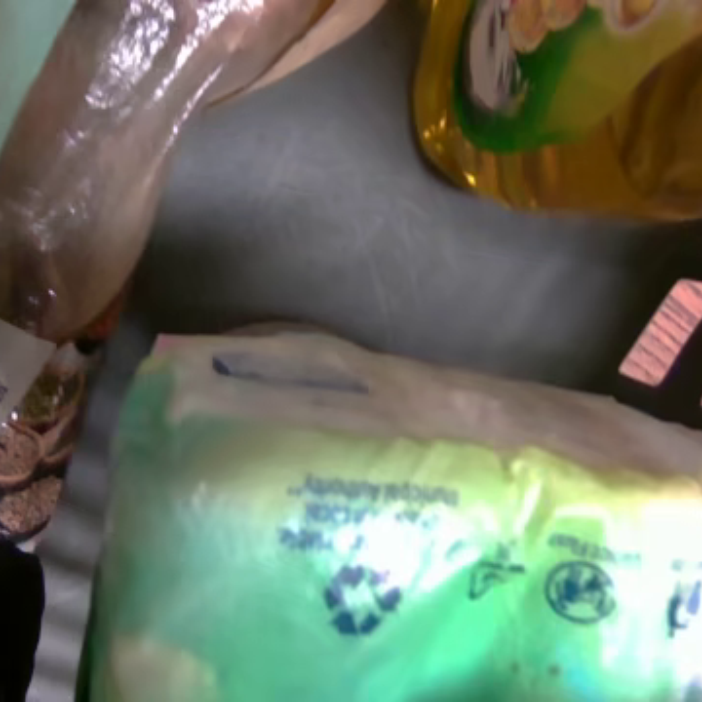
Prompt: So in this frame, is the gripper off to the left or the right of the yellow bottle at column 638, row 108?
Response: left

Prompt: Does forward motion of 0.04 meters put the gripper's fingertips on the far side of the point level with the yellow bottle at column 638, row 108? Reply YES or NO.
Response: YES

